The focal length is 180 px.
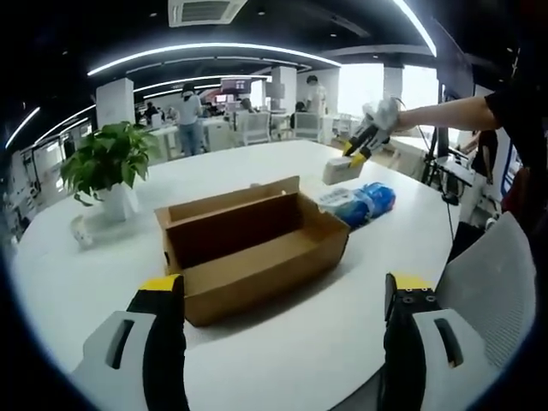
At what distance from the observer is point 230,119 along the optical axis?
306.1cm

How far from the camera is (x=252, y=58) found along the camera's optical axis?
440.8 cm

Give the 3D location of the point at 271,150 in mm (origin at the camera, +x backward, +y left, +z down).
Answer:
(-1044, 58, -283)

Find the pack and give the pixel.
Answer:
(341, 169)

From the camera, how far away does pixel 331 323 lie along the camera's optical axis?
0.222 metres

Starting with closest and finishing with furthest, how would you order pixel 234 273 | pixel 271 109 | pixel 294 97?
pixel 234 273 < pixel 271 109 < pixel 294 97

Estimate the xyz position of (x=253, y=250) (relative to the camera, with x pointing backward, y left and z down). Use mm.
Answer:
(-361, 57, 107)

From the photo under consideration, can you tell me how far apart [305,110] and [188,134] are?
218.4 centimetres

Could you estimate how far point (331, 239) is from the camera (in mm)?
268

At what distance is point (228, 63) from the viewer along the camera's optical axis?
4.644 m

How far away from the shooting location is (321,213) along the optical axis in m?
0.347

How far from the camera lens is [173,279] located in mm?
88

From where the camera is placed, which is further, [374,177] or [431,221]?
[374,177]

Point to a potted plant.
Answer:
[107, 163]

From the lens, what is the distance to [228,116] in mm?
3259

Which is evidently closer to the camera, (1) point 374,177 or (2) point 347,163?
(2) point 347,163

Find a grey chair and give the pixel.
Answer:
(488, 291)

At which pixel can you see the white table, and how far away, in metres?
(342, 342), 0.189 metres

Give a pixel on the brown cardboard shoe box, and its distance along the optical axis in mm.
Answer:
(249,248), 364 mm

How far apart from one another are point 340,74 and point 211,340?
21.623ft

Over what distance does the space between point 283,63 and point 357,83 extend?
267.4 cm

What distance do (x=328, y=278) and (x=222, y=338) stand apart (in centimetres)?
20.9
